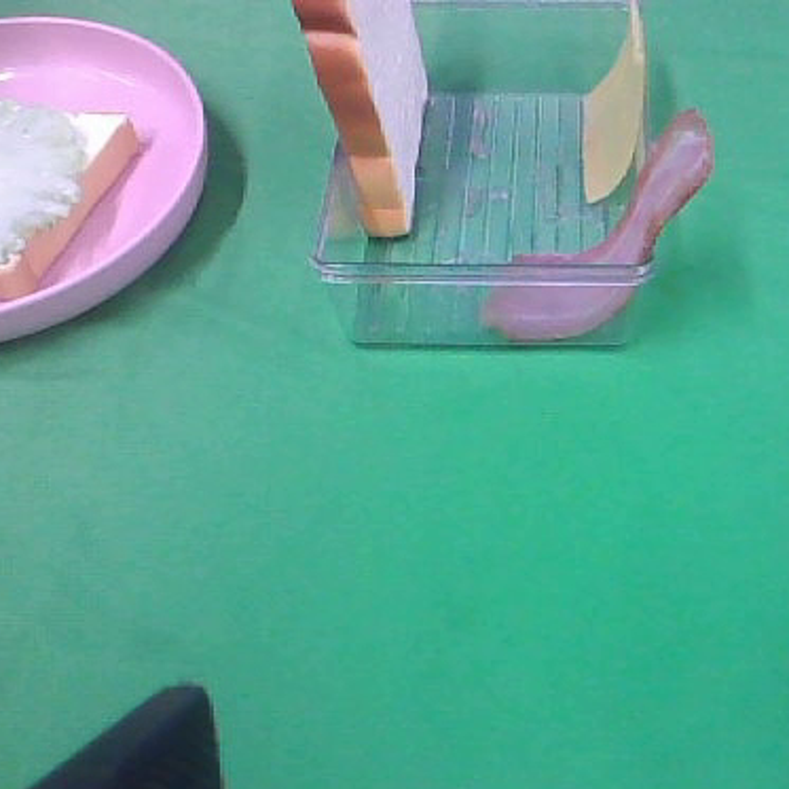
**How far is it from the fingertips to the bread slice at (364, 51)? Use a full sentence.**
From the end effector fingertips to the bread slice at (364, 51) it is 34.5 centimeters.

